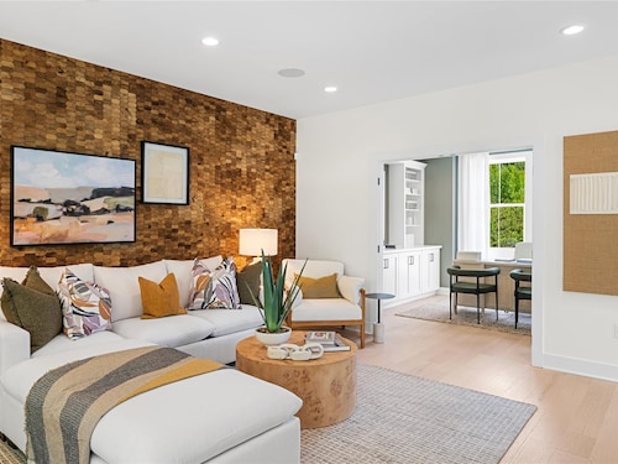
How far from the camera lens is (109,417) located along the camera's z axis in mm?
1796

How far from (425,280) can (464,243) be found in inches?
38.7

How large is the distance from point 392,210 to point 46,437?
242 inches

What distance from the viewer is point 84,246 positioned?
3.74 meters

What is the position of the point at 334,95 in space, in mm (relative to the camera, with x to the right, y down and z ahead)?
(261, -1427, 4777)

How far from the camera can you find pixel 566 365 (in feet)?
13.0

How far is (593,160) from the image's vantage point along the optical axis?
12.4 feet

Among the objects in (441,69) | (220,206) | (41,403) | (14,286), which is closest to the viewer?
(41,403)

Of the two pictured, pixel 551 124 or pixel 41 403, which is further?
pixel 551 124

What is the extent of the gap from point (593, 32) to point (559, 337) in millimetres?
2414

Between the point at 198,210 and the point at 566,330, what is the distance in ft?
11.7

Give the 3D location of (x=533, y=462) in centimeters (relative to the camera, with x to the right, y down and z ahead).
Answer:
(118, 121, 244)

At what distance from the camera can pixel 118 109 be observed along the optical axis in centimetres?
394

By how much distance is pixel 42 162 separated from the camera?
11.3 feet

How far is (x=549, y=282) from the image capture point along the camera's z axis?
404cm

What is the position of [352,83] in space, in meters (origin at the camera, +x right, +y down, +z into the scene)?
(0.42, -1.42, 4.37)

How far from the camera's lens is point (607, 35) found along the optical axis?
3331 millimetres

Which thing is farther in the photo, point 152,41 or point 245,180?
point 245,180

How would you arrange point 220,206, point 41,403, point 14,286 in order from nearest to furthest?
point 41,403
point 14,286
point 220,206

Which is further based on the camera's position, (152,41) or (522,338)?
(522,338)

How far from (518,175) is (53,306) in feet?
23.3

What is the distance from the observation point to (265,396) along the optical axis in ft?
6.63

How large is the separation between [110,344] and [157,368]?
0.66m
